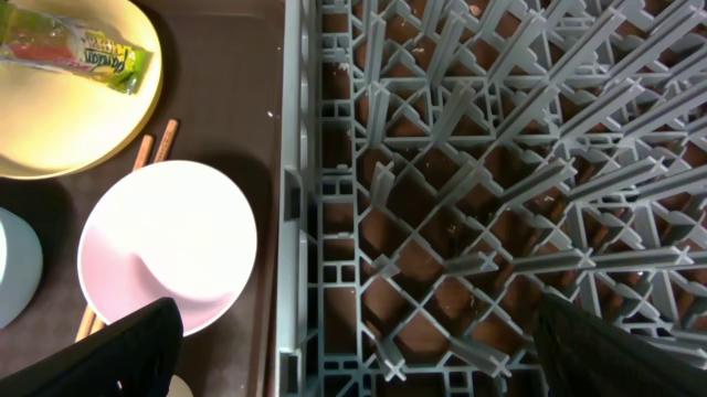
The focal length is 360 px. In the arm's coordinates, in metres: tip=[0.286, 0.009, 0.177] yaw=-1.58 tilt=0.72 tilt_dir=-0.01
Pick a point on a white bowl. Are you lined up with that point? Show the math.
White bowl: at (20, 248)
Spot straight below the gripper: (351, 313)
Gap right in the picture ≈ -0.241 m
Gap up in the picture ≈ 0.044 m
Picture right, in the arm's axes = (cos(yaw), sin(yaw)) = (cos(-1.58), sin(-1.58)) = (-0.009, -1.000)
Picture up, in the arm's axes = (-sin(yaw), cos(yaw)) = (1.000, -0.009)
Move = gap right × picture right + gap up × picture up = -0.241 × (-0.009, -1.000) + 0.044 × (1.000, -0.009) = (0.046, 0.241) m
New position = tip + move = (0.286, 0.009) + (0.046, 0.241) = (0.332, 0.250) m
Distance to move = √(0.046² + 0.241²) = 0.245 m
Lined up (within 0.02 m)? 0.245 ≥ 0.02, so no
